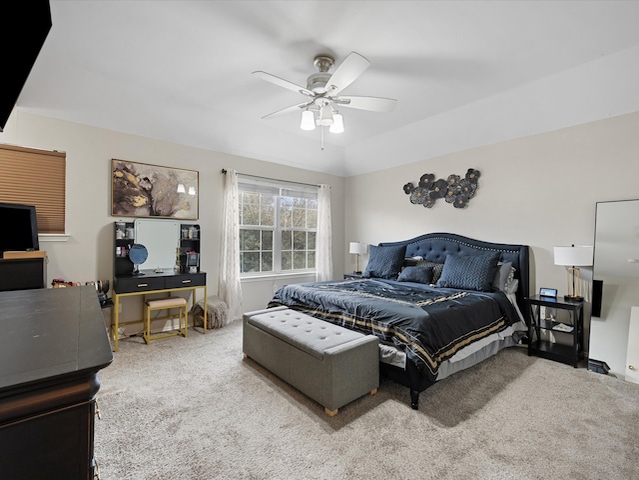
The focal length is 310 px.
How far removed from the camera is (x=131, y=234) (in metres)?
3.75

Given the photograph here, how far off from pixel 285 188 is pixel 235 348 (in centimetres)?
280

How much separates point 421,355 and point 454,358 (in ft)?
1.65

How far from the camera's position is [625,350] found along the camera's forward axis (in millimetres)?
2855

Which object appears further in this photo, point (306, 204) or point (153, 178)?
point (306, 204)

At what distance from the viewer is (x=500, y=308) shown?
3234 mm

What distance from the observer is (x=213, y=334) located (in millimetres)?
3953

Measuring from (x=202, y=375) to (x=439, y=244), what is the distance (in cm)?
352

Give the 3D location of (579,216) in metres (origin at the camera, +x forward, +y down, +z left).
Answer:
(3.37, -0.26, -2.84)

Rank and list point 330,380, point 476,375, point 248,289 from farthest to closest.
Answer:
point 248,289
point 476,375
point 330,380

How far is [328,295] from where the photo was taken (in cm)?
317

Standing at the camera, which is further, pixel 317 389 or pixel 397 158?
pixel 397 158

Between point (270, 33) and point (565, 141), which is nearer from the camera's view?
point (270, 33)

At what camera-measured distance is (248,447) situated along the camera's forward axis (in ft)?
6.09

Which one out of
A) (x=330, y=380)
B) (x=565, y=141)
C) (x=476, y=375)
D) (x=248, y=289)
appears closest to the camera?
(x=330, y=380)

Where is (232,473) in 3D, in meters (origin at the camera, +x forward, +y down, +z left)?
(1.65, 1.25, 0.47)

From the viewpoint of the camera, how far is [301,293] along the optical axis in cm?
343

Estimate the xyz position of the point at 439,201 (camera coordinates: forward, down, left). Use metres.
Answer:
(4.64, -0.58, -1.81)

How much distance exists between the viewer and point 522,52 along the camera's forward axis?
2678mm

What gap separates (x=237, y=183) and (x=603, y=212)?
441 centimetres

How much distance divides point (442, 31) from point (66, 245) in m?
4.23

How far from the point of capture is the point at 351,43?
2.58 m

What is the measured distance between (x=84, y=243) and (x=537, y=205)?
5307mm
